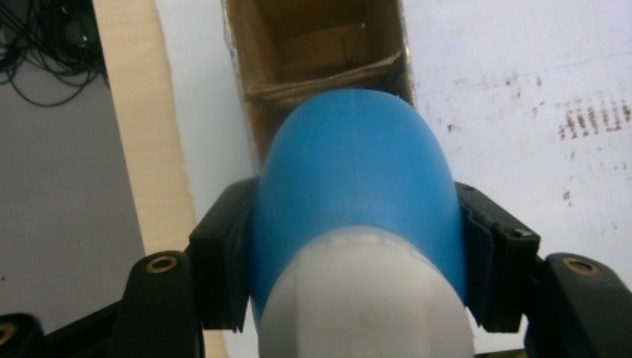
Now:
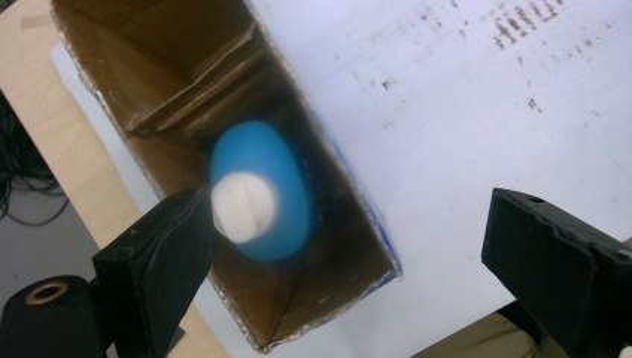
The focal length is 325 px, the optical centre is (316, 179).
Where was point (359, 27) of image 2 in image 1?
[449, 67]
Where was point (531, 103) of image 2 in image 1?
[565, 195]
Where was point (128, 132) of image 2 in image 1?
[247, 95]
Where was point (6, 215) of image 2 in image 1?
[10, 83]
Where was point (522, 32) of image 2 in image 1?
[585, 131]
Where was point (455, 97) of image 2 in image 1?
[504, 163]
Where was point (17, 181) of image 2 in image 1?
[33, 54]
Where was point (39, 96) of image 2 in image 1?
[124, 0]
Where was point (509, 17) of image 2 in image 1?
[579, 114]
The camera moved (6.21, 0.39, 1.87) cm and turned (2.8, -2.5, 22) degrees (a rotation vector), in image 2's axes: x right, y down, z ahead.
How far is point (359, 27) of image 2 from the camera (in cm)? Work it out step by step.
Match in image 1: (449, 67)
Lens distortion: small
Without the rotation = (449, 67) rotated by (-2.8, 2.5, -22) degrees = (414, 39)
Parallax in x = 414 - 359 = 55 px
Pixels from centre = 414 - 316 = 98 px
Depth = (focal length * move right - pixels from centre * move ahead) / parallax = (325 * 6.21 - 98 * 1.87) / 55 = (2018.25 - 183.26) / 55 = 1834.99 / 55 = 33.4 cm
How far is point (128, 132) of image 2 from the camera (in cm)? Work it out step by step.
Match in image 1: (247, 95)
Lens distortion: small
Without the rotation = (247, 95) rotated by (-2.8, 2.5, -22) degrees = (239, 141)
Parallax in x = 239 - 128 = 111 px
Pixels from centre = 239 - 316 = -77 px
Depth = (focal length * move right - pixels from centre * move ahead) / parallax = (325 * 6.21 - (-77) * 1.87) / 111 = (2018.25 - (-143.99)) / 111 = 2162.24 / 111 = 19.5 cm
